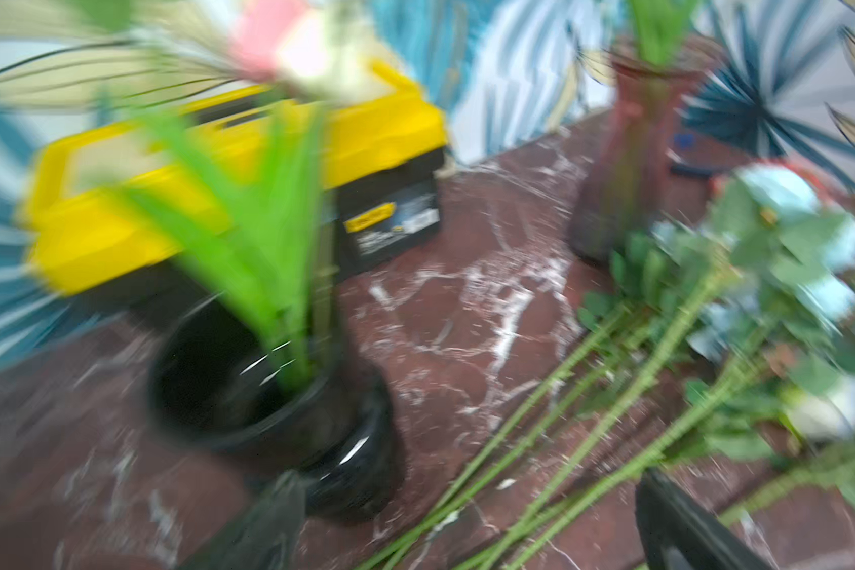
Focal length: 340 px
What direction, left or right, puts the gripper in line with the black vase at pixel (237, 387)? Use a full sentence. -> Relative to the end effector, the black vase at pixel (237, 387) falls on the left.
I'd like the distance from the camera to the black vase at pixel (237, 387). I need it in centimetres. Use a full sentence. -> The black vase at pixel (237, 387) lies at roughly 19.9cm from the camera.
